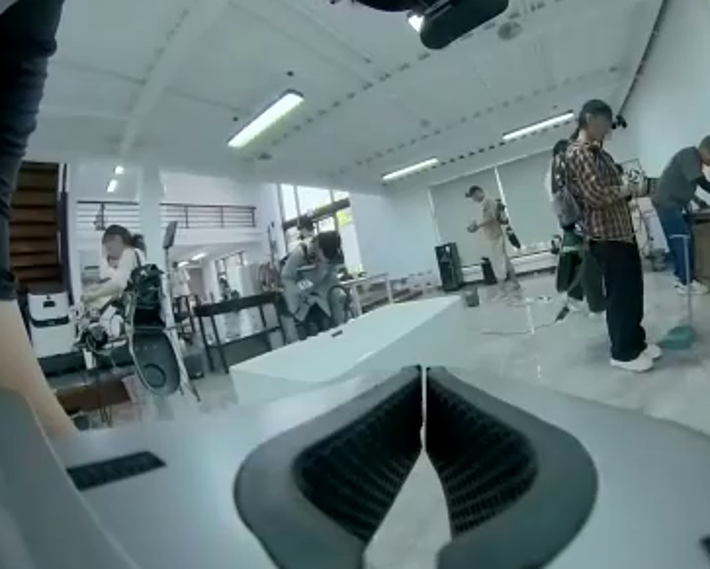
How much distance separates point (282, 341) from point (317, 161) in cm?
283.1

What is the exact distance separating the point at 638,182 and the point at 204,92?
12.062ft

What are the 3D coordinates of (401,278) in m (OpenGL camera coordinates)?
(0.840, 0.093, -5.347)

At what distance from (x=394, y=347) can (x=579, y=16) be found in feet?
10.13

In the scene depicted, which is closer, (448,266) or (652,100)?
(652,100)

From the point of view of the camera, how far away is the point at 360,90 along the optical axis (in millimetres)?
2931

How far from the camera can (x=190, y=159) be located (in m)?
3.70

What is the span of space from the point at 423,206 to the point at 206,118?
3528mm

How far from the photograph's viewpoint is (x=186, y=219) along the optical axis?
483.7 centimetres

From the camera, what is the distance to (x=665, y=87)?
1658mm

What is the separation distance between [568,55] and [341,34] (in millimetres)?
2747

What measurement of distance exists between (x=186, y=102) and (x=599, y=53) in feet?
16.08

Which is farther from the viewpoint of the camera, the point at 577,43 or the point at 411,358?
the point at 577,43

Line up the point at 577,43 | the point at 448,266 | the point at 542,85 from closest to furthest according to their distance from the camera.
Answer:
the point at 577,43 < the point at 542,85 < the point at 448,266

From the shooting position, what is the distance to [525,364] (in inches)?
76.47

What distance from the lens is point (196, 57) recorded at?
6.652ft

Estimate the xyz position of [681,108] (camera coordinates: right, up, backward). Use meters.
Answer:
(3.376, 1.703, -1.543)

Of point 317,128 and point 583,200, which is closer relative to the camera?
point 583,200

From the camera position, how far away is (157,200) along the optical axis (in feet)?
11.47

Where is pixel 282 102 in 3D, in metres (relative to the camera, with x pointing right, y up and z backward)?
(-0.741, 1.639, -2.444)

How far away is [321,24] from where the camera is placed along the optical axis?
1.86m

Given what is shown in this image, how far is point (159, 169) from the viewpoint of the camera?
3466 millimetres

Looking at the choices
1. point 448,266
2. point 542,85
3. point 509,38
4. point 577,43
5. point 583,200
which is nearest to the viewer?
point 583,200
